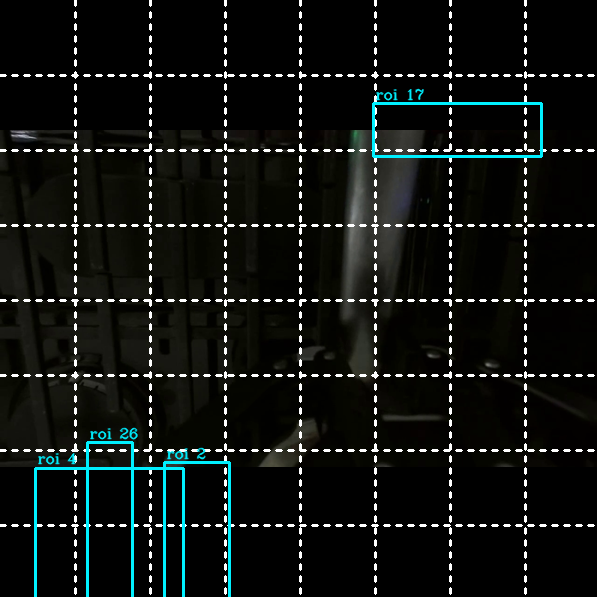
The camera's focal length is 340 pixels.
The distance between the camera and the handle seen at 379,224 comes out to 133mm.
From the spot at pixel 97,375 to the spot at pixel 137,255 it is 118mm.
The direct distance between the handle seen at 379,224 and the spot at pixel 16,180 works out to 230mm.
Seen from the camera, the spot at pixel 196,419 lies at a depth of 92mm.
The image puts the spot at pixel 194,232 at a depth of 253mm.
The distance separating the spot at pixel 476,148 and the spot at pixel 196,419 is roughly 246mm.
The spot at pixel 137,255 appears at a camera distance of 260mm.
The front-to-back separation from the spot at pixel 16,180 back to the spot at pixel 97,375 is 82mm.
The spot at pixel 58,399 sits 282mm from the camera.
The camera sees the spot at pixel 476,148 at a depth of 234mm.
